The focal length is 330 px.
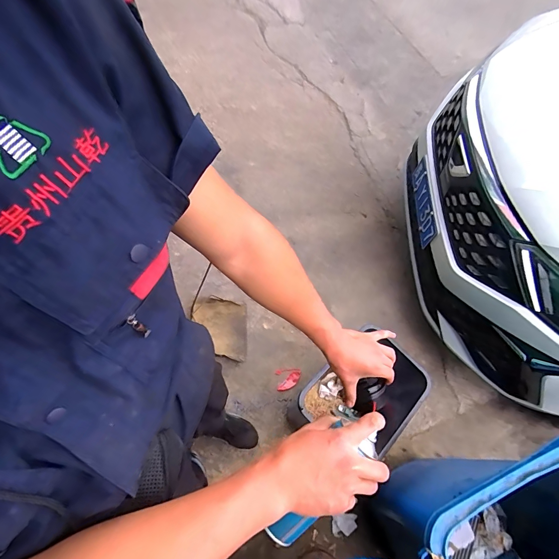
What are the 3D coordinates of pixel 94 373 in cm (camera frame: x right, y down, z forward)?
(-14.1, 7.2, 25.2)

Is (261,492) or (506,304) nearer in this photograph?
(261,492)

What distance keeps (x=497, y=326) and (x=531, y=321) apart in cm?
12.5

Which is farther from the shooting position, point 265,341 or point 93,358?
point 265,341

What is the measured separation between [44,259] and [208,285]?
1476mm

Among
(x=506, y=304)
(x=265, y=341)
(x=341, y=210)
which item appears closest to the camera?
(x=506, y=304)

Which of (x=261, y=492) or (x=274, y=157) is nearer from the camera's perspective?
(x=261, y=492)

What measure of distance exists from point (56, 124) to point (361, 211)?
2.03 m

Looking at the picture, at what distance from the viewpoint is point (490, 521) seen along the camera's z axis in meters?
1.11

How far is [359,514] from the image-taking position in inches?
57.17

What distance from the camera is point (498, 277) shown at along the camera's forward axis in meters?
1.14

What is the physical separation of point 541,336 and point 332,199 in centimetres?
133.9

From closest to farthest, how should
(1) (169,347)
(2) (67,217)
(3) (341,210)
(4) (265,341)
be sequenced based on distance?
(2) (67,217)
(1) (169,347)
(4) (265,341)
(3) (341,210)

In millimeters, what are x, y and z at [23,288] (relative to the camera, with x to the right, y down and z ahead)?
(-152, 5, 197)

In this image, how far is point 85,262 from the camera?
0.21 m

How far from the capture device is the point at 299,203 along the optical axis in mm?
2039

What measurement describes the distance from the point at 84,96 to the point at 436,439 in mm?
1837

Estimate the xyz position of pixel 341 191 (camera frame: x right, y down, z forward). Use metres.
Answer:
(0.397, -0.561, 2.120)

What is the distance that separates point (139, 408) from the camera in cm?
28.5

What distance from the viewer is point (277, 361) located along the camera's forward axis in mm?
1531

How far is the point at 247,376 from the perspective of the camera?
1.47 meters

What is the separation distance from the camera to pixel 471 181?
1.20 m

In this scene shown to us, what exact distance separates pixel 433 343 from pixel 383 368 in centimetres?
123.1
